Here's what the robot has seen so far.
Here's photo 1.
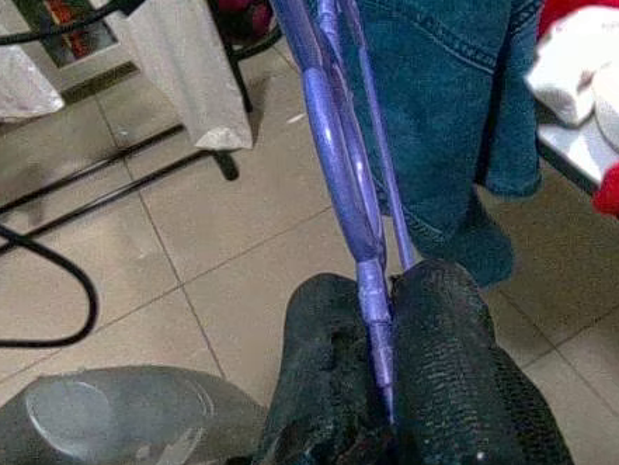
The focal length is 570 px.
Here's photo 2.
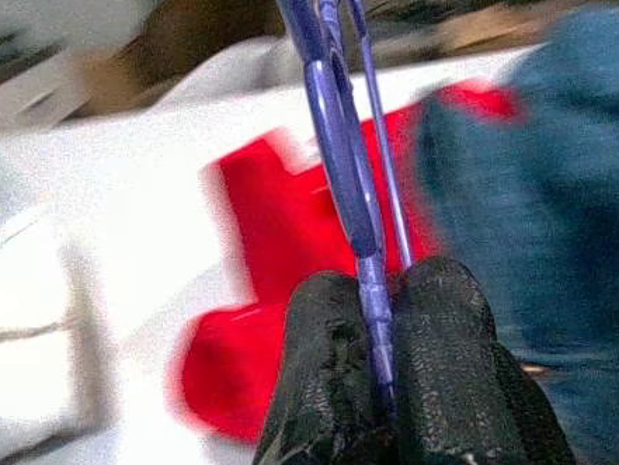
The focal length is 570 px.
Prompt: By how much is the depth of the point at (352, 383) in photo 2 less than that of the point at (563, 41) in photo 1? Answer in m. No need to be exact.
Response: 0.29 meters

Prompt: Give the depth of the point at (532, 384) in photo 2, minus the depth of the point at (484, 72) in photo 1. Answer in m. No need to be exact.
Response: -0.26 meters

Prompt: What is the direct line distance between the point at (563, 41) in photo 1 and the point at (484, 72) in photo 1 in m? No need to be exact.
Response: 0.07 meters

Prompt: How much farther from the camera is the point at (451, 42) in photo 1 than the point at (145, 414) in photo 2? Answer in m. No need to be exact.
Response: 0.08 meters

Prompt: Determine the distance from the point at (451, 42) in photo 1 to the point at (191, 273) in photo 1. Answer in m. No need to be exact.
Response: 0.85 meters

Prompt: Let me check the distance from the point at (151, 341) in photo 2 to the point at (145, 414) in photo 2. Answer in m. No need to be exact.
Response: 0.05 meters

